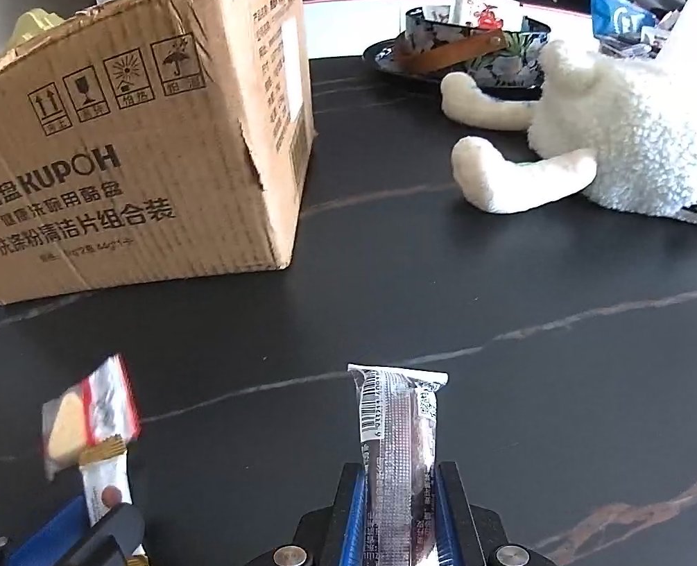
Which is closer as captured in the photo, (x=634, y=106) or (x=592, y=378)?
(x=592, y=378)

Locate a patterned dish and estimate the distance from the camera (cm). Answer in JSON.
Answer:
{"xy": [462, 56], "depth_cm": 33.9}

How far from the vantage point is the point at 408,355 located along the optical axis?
183 millimetres

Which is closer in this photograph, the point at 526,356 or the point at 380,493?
the point at 380,493

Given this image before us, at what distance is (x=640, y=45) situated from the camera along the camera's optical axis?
1.016ft

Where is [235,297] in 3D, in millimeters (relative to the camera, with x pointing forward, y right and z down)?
(217, -59, 6)

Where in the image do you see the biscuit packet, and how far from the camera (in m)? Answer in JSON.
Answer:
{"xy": [88, 413], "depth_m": 0.168}

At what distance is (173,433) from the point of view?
0.167 meters

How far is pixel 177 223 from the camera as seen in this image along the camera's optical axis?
0.639ft

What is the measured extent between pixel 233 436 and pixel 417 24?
15.20 inches

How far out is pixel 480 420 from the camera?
15.8cm

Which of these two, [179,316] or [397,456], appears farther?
[179,316]

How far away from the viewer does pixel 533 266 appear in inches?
8.47

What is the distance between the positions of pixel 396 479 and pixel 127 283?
7.77 inches

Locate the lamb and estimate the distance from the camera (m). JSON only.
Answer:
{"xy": [636, 139], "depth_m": 0.203}

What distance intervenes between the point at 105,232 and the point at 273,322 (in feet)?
0.339

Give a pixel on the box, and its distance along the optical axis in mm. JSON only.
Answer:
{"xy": [130, 160], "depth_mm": 165}

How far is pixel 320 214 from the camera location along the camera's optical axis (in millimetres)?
257

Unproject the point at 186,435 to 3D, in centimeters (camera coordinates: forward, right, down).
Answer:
(16.6, -7.1, 6.2)

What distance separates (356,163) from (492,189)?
0.348ft

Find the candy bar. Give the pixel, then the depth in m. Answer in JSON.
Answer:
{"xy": [105, 493], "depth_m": 0.140}

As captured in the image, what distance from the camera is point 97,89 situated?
137mm

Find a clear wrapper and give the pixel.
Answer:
(397, 472)
